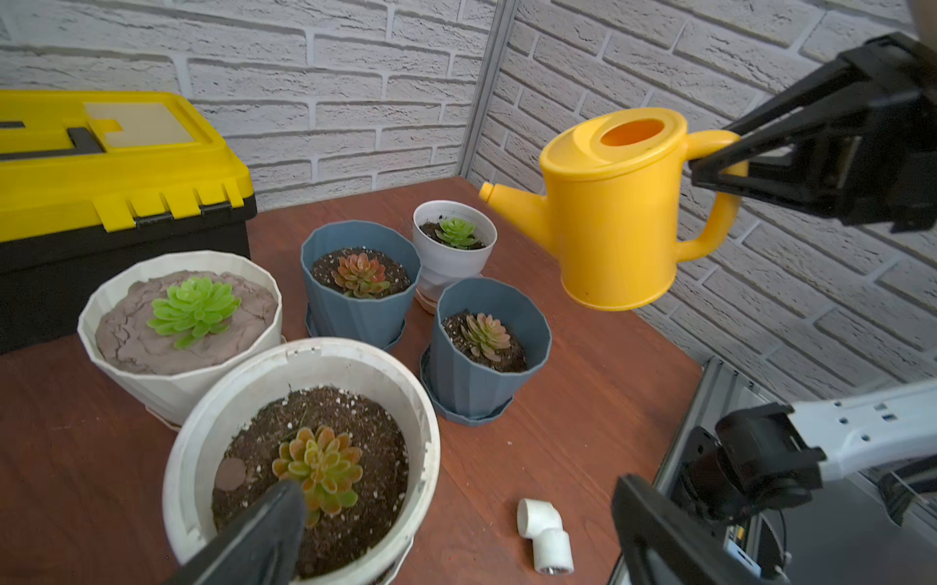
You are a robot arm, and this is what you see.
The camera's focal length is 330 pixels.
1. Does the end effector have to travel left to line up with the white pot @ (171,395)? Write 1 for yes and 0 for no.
1
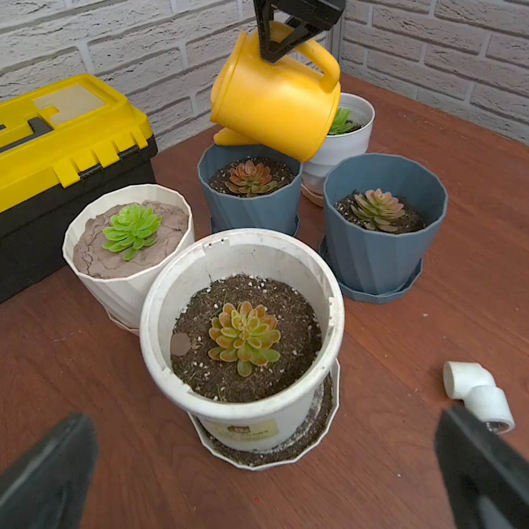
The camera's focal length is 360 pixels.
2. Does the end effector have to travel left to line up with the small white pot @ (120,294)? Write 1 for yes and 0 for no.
1
